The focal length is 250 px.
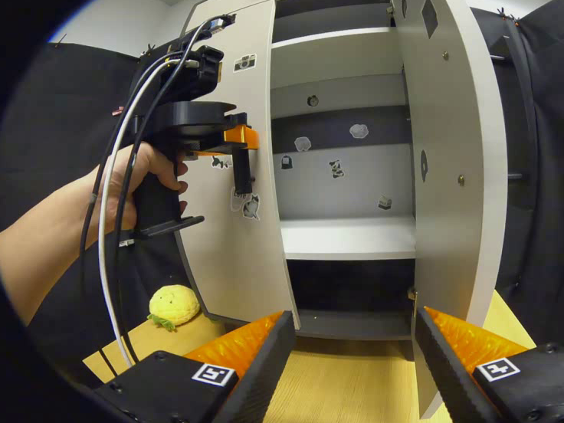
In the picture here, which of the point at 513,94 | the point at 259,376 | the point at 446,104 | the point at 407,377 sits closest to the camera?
the point at 259,376

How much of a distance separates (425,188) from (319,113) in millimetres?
437

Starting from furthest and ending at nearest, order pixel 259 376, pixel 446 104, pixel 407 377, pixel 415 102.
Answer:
pixel 407 377 > pixel 415 102 > pixel 446 104 > pixel 259 376

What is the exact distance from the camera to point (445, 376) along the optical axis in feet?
0.212

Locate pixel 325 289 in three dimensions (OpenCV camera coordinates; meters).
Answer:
(0.108, 0.240, 0.630)

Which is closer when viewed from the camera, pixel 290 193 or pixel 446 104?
pixel 446 104

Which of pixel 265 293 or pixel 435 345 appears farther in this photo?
pixel 265 293

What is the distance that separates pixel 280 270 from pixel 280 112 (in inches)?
18.62

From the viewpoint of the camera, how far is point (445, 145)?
151mm

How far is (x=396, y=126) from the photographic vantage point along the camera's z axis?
20.26 inches

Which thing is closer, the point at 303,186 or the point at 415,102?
the point at 415,102

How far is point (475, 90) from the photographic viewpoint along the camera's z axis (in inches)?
3.12

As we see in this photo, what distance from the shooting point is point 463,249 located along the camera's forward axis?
0.123 meters

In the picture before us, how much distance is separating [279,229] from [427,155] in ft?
0.827

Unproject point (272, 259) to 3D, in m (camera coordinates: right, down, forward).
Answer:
(-0.019, 0.091, 0.410)

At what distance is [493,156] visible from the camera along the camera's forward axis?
0.084 meters

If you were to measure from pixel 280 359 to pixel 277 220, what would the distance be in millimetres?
283

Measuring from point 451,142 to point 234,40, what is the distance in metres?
0.413

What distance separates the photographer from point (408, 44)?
212 mm

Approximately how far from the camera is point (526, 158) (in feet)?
1.724

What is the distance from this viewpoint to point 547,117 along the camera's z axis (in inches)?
15.45

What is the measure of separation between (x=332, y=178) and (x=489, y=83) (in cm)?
54.2

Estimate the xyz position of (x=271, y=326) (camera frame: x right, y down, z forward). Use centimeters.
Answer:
(-1.0, 7.7, 13.2)
